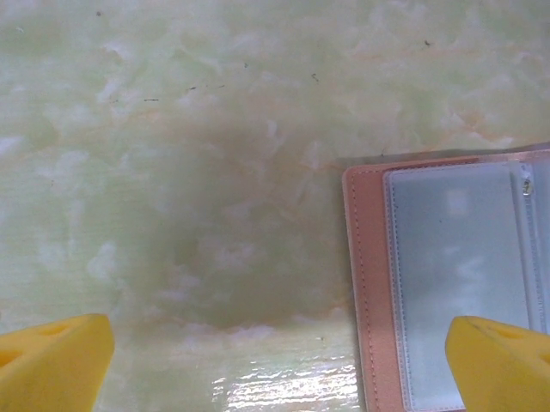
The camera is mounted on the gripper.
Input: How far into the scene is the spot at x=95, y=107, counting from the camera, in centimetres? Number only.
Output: 13.2
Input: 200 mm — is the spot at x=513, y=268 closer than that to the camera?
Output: yes
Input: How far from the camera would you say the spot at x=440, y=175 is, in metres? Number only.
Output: 0.135
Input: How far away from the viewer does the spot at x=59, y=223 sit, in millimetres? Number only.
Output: 129
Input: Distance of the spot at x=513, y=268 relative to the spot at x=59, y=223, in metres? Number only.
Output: 0.182
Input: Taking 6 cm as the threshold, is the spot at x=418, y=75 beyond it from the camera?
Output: yes
